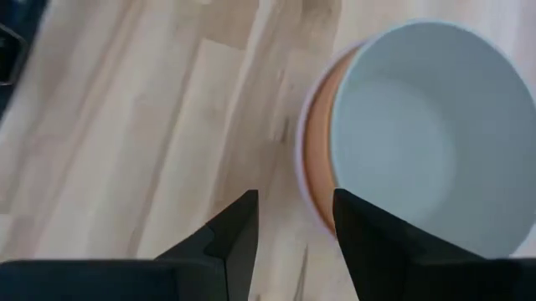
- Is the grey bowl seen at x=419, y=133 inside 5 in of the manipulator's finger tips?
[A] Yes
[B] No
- B
